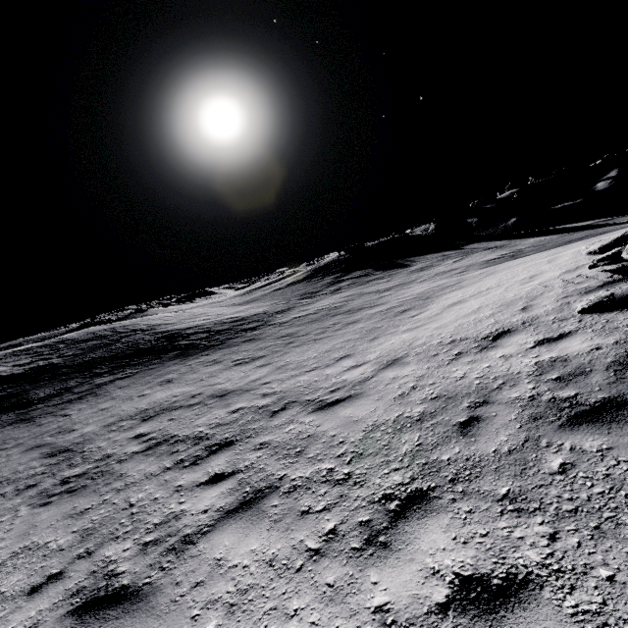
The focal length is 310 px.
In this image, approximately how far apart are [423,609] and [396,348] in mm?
5995

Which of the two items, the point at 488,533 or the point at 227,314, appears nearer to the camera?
the point at 488,533

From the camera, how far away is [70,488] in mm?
6480

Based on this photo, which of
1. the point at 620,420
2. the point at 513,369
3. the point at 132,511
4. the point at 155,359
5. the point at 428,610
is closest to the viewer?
the point at 428,610

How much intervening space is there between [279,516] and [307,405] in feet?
9.92

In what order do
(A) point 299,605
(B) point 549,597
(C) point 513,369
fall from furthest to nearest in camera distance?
(C) point 513,369
(A) point 299,605
(B) point 549,597

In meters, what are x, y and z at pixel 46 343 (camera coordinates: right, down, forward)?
(-21.67, 2.43, 25.45)

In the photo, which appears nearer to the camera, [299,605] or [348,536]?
[299,605]

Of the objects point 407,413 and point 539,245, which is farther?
point 539,245

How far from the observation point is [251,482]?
473cm

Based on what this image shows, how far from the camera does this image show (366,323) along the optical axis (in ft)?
39.2

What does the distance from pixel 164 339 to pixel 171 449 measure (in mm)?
14354

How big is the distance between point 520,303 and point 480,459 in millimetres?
5110

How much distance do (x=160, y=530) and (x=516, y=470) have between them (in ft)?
15.1

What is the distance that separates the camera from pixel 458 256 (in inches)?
895

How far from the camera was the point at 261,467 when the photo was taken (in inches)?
198

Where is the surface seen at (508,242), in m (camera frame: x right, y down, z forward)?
(14.67, -5.36, 23.66)

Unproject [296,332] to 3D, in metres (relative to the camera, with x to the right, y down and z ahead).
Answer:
(-0.78, 0.82, 14.23)

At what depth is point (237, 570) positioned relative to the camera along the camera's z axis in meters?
3.23

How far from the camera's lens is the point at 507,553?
245 cm

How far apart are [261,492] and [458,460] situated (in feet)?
8.71

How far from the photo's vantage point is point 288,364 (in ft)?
33.2

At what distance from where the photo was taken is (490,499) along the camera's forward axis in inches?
117
